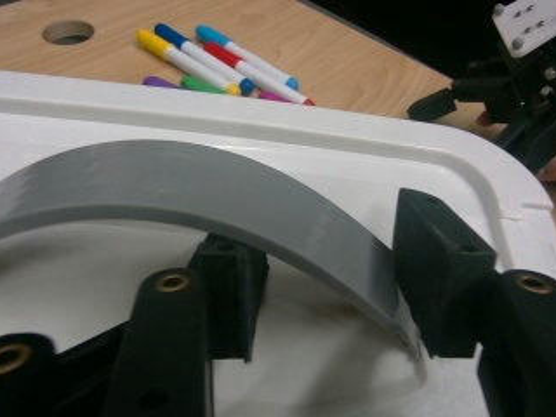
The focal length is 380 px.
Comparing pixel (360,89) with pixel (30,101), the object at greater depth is pixel (360,89).
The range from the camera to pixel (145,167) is eight centimetres.
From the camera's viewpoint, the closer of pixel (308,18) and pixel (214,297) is pixel (214,297).
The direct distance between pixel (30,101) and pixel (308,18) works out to thirty-nine centimetres.
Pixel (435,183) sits fifteen centimetres from the camera.
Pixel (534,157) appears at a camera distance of twenty-five centimetres.
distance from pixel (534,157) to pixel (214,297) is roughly twenty-six centimetres
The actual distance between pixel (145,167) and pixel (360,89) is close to thirty-four centimetres.
